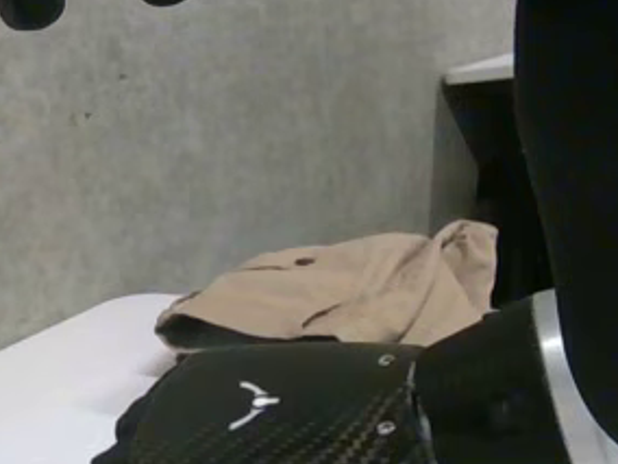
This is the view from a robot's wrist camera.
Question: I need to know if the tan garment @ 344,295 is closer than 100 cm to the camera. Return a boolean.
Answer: true

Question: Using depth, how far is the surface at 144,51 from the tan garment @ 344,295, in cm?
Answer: about 50.4 cm

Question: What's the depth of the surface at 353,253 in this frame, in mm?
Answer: about 712 mm

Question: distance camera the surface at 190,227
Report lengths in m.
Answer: about 1.103 m

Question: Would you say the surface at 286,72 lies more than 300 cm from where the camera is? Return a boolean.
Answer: false

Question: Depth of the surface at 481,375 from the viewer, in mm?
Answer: about 252 mm

